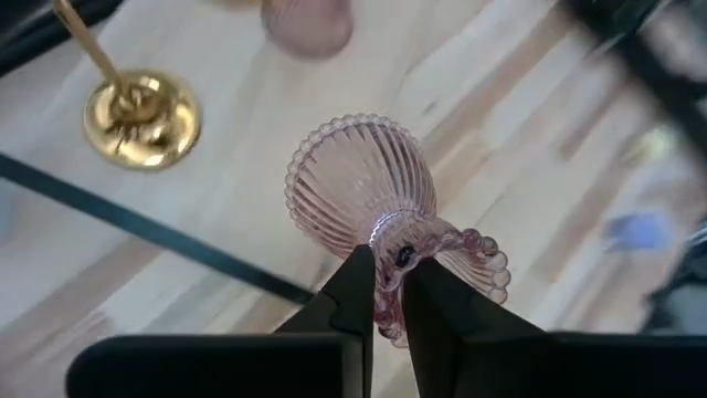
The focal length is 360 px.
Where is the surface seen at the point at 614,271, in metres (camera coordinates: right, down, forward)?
(0.395, 0.105, 0.540)

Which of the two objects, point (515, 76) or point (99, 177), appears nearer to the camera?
point (99, 177)

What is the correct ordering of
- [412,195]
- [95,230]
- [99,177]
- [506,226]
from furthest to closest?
[506,226]
[95,230]
[99,177]
[412,195]

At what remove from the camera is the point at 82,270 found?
341 mm

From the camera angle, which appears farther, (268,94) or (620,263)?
(620,263)

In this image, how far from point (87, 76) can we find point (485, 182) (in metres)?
0.445

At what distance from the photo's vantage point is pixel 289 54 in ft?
0.924

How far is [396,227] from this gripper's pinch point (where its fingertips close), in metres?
0.012

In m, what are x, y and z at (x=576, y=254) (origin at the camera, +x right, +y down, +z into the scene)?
(0.323, 0.077, 0.522)

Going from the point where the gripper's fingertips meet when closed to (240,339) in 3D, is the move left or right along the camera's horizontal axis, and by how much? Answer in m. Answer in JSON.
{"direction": "left", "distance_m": 0.022}

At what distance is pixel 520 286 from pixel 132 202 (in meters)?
0.460

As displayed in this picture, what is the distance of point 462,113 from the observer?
50.6 cm

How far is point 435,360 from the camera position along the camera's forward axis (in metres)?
0.070

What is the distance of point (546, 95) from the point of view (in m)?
0.564

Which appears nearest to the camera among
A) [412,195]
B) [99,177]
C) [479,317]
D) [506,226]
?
[479,317]

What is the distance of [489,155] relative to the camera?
0.507 metres

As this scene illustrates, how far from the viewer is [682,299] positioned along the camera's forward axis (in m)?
0.574

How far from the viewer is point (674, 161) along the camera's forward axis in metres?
0.630

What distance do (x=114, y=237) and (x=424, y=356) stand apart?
1.231 feet

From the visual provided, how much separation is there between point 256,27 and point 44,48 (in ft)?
0.734

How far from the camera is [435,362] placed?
0.070m

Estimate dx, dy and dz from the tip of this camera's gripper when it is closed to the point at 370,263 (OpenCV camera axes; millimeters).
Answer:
(-6, -3, -18)

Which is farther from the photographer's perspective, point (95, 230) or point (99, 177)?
point (95, 230)

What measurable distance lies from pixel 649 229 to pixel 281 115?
1.967ft

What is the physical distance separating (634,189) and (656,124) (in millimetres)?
145

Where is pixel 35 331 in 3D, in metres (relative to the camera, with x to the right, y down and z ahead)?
(-0.292, 0.117, 0.323)

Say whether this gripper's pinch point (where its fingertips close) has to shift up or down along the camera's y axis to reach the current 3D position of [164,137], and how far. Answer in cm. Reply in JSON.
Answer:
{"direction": "up", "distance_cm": 6.2}
